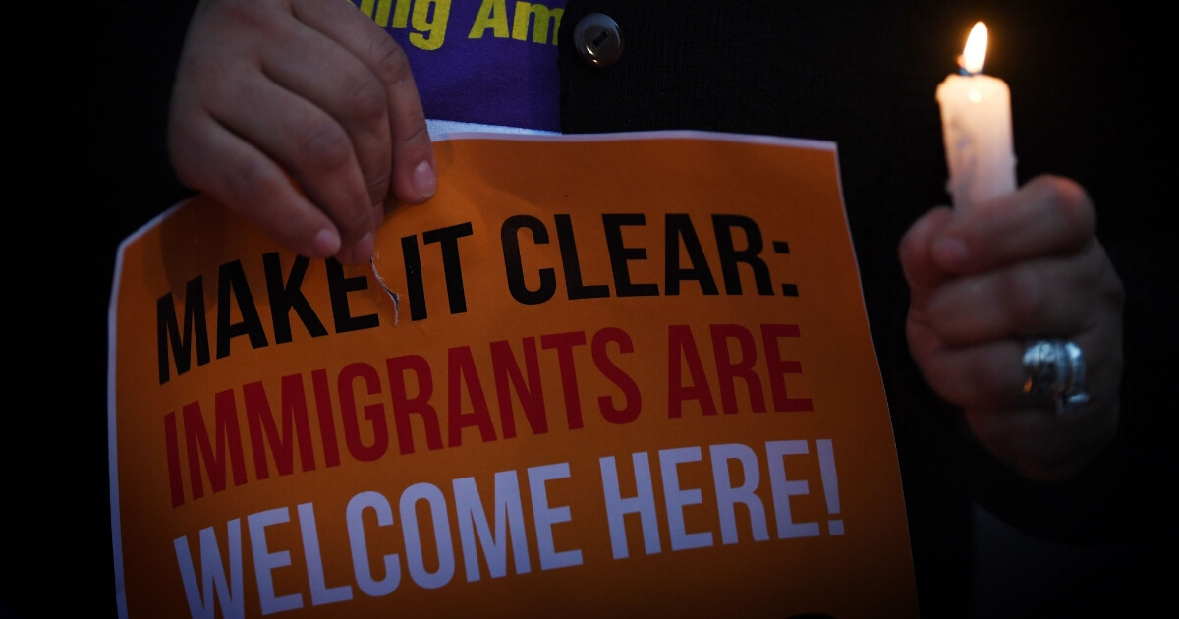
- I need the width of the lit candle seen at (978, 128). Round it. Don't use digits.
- Two centimetres
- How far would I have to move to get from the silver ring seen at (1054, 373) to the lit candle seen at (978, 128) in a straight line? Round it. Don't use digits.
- Ten centimetres
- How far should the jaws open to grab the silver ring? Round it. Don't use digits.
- Two centimetres
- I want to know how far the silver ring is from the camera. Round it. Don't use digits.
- Thirty-two centimetres
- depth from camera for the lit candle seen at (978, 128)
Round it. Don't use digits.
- Twenty-six centimetres
